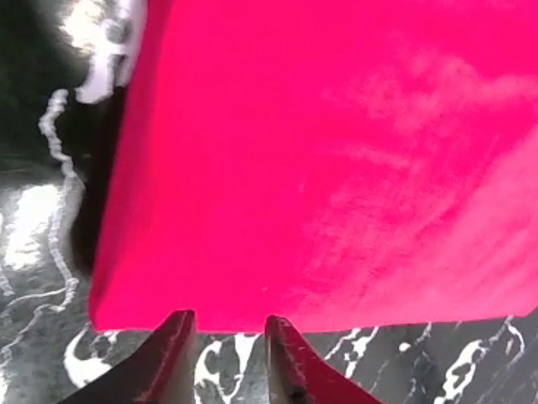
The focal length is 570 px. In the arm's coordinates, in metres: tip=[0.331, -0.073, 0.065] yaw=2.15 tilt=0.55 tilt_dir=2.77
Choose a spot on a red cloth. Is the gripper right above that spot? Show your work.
Red cloth: pixel (389, 97)
Spot straight below the gripper: (183, 263)
Offset right in the picture ≈ 0.075 m
Offset up in the picture ≈ 0.041 m
Picture right, in the arm's axes = (cos(yaw), sin(yaw)) = (cos(2.15), sin(2.15)) = (-0.547, 0.837)
Picture up, in the arm's axes = (-sin(yaw), cos(yaw)) = (-0.837, -0.547)
Move = offset right × picture right + offset up × picture up = 0.075 × (-0.547, 0.837) + 0.041 × (-0.837, -0.547) = (-0.075, 0.040) m
New position = tip + move = (0.331, -0.073) + (-0.075, 0.040) = (0.256, -0.033) m
Distance to move = √((-0.075)² + 0.040²) = 0.085 m
Lined up (within 0.02 m)? 0.085 ≥ 0.02, so no
